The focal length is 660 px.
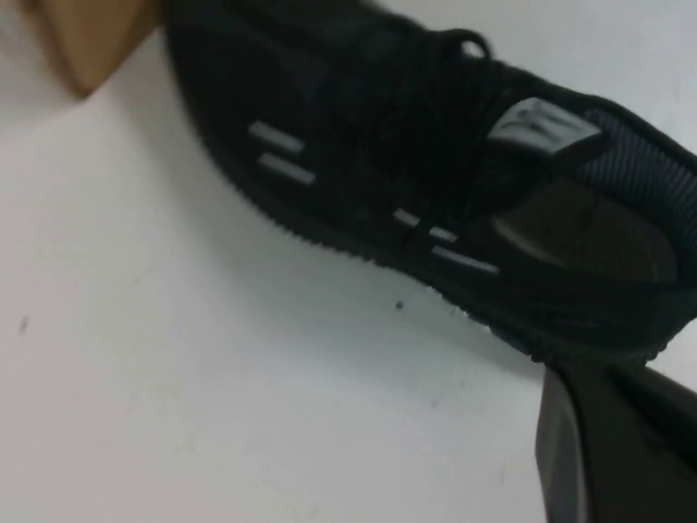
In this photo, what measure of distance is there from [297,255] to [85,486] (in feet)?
0.427

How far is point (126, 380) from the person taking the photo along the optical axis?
280mm

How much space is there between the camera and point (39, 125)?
296 mm

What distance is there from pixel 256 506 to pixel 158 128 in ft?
0.565

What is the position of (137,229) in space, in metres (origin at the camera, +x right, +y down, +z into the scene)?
(-0.091, -0.018, 0.292)

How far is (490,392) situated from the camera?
294 millimetres

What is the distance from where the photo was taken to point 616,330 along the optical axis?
0.827ft

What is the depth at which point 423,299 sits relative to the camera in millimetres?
299

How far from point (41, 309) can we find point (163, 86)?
0.114m

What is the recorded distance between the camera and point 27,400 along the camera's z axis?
27.5 centimetres

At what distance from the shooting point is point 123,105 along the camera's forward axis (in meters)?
0.302

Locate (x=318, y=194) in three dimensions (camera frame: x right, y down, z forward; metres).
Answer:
(-0.011, -0.032, 0.273)

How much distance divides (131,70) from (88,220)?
0.073 meters

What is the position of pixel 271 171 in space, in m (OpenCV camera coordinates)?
(-0.031, -0.042, 0.278)

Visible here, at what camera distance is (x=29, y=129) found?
29.5 cm

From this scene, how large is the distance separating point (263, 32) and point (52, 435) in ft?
0.621

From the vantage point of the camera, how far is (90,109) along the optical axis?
0.300 metres

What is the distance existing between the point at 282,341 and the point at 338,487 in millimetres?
66
